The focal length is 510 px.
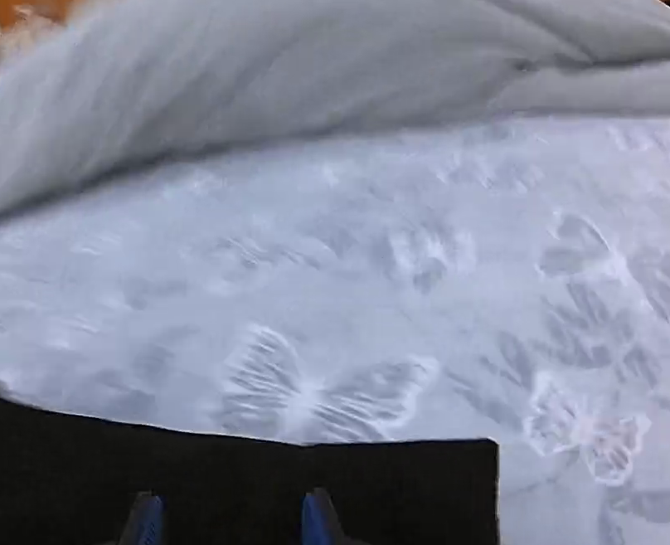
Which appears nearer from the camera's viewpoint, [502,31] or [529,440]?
[529,440]

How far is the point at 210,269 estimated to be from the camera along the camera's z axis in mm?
419

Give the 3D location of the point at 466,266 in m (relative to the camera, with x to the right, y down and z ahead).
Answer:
(0.097, -0.007, 0.369)

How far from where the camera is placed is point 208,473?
0.765 ft

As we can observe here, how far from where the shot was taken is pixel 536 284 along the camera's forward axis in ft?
1.121

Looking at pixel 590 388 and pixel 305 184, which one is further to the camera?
pixel 305 184

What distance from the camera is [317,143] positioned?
0.655m

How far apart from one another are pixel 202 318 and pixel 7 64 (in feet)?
2.063

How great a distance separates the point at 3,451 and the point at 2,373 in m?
0.111

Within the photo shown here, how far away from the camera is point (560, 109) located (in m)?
0.661

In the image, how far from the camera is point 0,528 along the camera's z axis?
0.204m

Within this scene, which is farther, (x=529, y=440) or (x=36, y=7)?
(x=36, y=7)

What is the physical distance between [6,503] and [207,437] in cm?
12.5

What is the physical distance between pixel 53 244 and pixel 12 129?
0.239 meters

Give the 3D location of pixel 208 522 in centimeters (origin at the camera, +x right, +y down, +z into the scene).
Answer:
(-5.5, 11.2, 20.5)

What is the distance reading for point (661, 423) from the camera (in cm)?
22.7

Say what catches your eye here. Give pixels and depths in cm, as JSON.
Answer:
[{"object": "butterfly-print bedsheet", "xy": [650, 347], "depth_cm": 27.5}, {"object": "black pants", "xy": [235, 489], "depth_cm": 22.2}, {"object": "grey duvet", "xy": [318, 57], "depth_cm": 60.5}]

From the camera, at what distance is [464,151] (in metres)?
0.568
